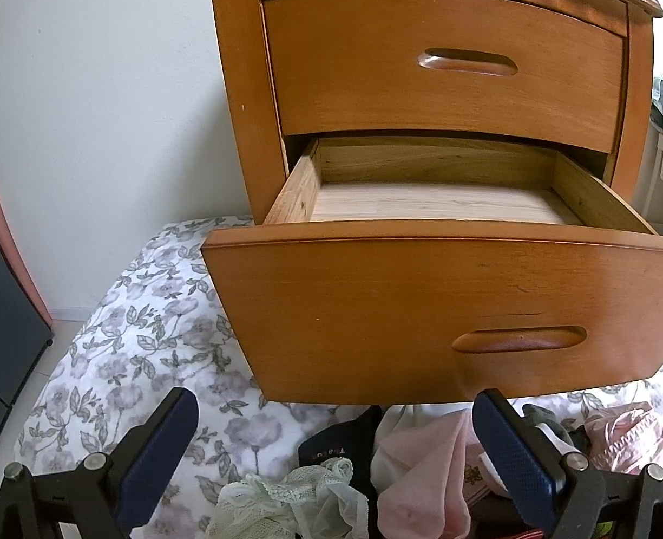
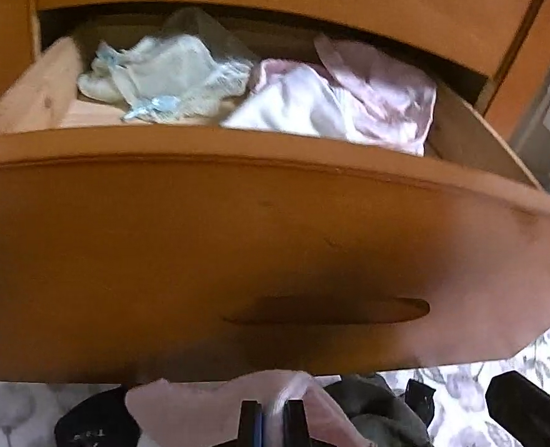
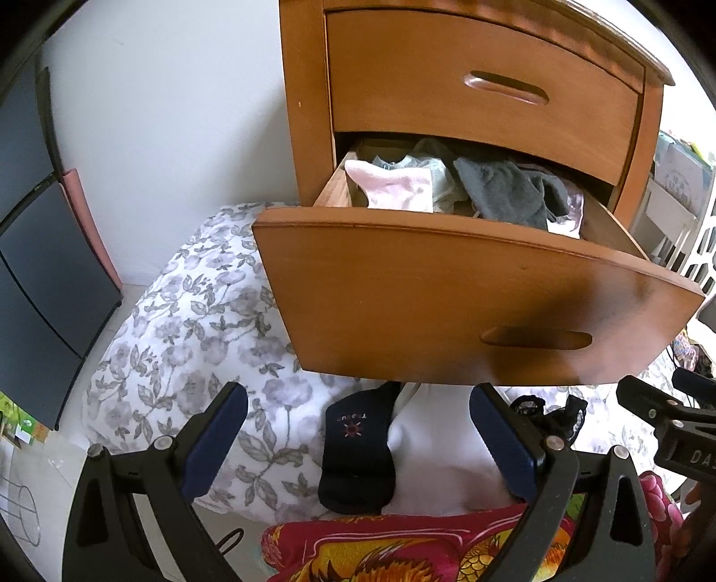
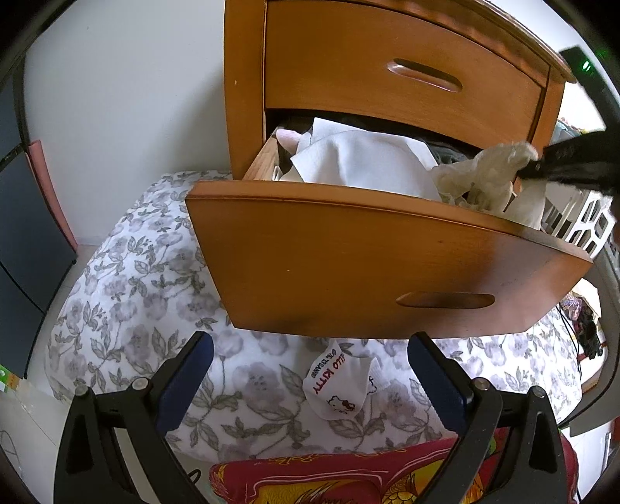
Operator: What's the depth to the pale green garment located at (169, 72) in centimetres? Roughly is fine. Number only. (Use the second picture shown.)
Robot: 28
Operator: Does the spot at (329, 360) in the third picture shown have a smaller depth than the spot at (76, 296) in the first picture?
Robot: yep
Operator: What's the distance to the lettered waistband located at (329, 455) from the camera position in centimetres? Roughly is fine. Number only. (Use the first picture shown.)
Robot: 28
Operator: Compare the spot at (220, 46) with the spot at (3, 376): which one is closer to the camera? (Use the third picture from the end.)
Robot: spot at (3, 376)
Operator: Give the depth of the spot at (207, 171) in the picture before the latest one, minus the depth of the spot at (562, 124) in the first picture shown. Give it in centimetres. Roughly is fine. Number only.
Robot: 43
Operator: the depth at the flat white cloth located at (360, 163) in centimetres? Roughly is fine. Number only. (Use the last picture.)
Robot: 19
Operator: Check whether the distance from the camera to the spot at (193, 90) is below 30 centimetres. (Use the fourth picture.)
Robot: nope
